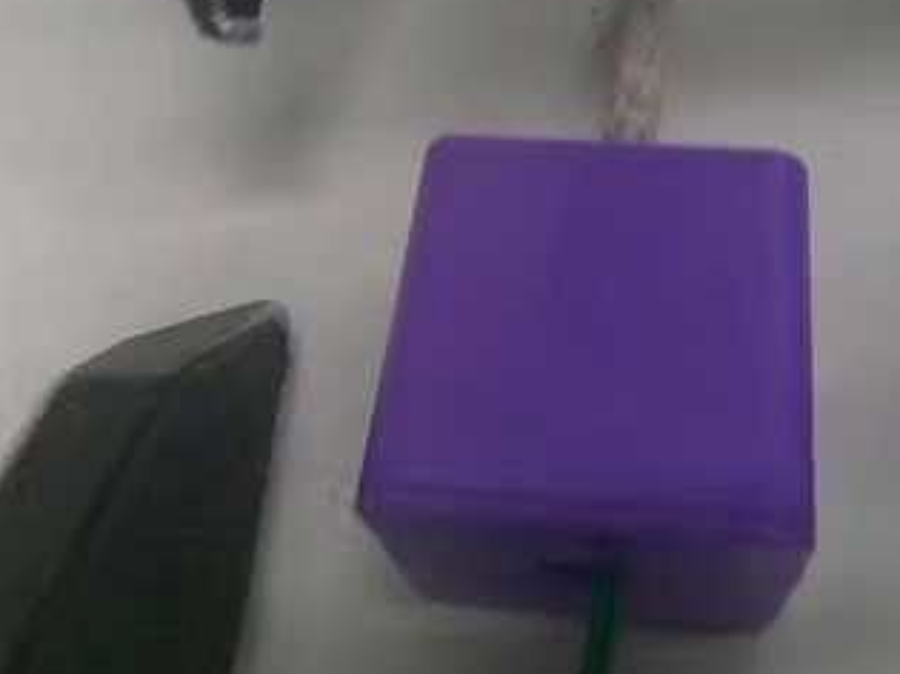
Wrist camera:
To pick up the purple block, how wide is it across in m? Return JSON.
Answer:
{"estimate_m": 0.029}
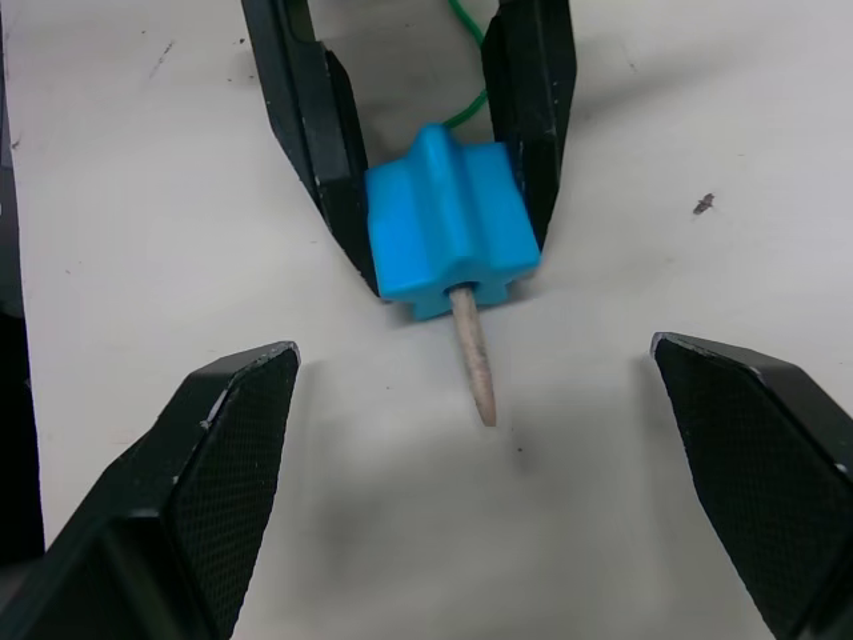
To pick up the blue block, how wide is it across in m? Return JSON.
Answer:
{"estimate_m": 0.031}
